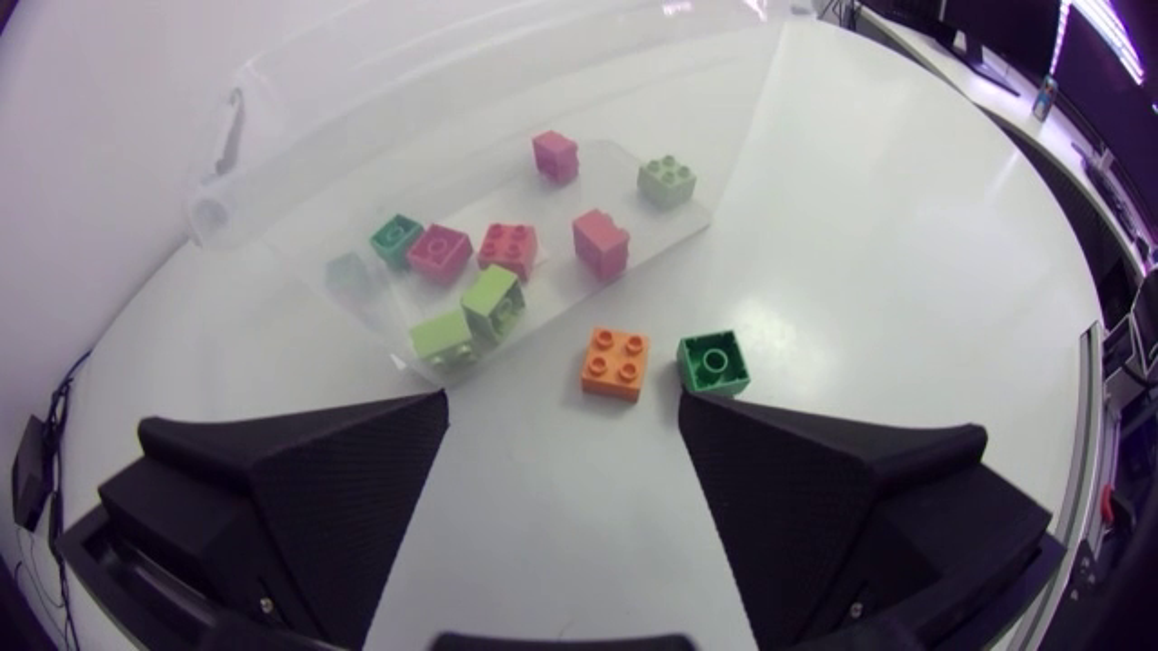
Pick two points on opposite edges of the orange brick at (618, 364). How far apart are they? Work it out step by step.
Real size ≈ 3.1 cm
Endpoints: (585, 358), (644, 369)
Apparent size = √((644 - 585)² + (369 - 358)²) = 60 px
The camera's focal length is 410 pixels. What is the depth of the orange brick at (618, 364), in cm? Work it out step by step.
Depth = focal length × real size / apparent size = 410 × 3.1 / 60 = 21.2 cm
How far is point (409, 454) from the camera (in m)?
0.080
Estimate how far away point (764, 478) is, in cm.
6.1
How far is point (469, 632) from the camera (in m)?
0.150
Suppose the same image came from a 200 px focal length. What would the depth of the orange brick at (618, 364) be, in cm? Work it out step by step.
Depth = focal length × real size / apparent size = 200 × 3.1 / 60 = 10.3 cm
